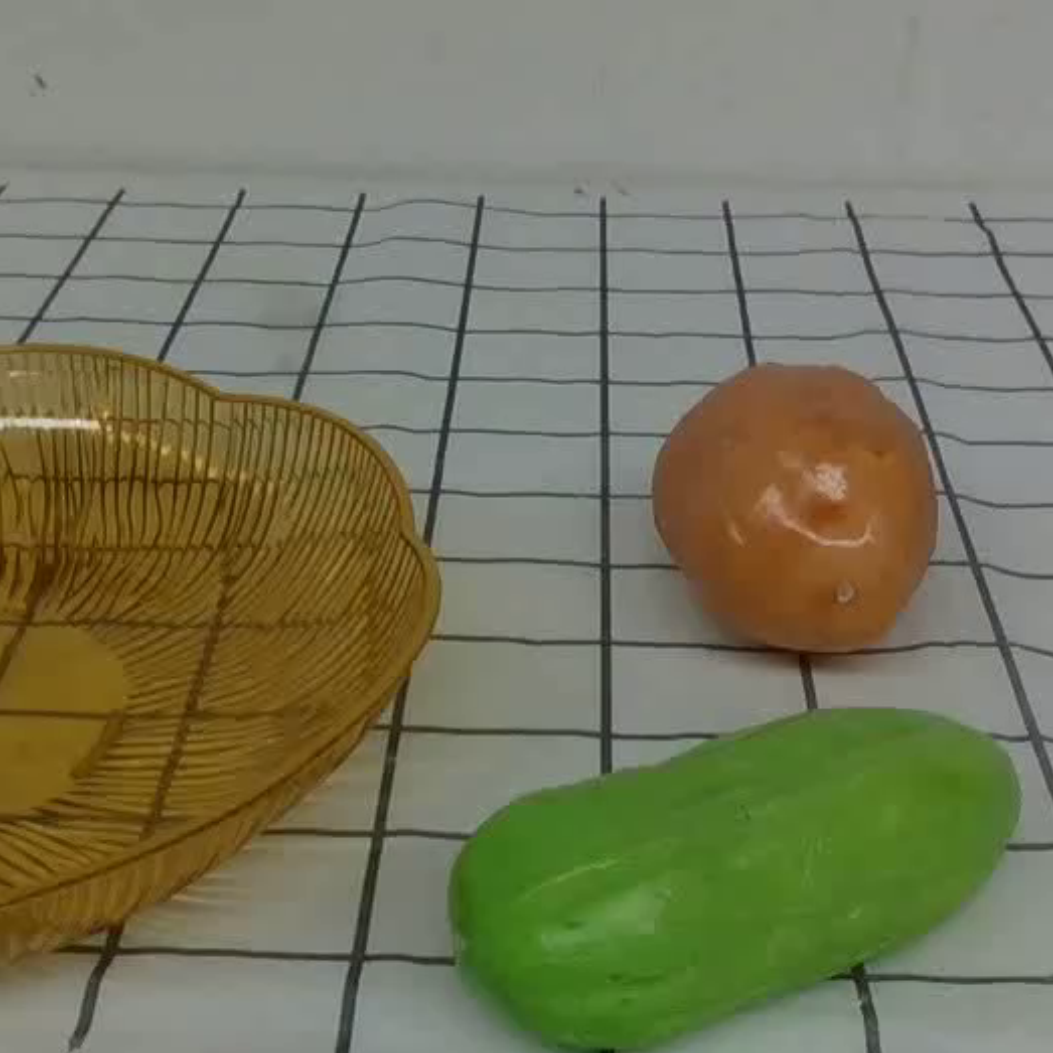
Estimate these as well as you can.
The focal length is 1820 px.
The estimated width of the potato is 6.7 cm.
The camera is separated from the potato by 40.9 cm.
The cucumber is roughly 5.1 cm across.
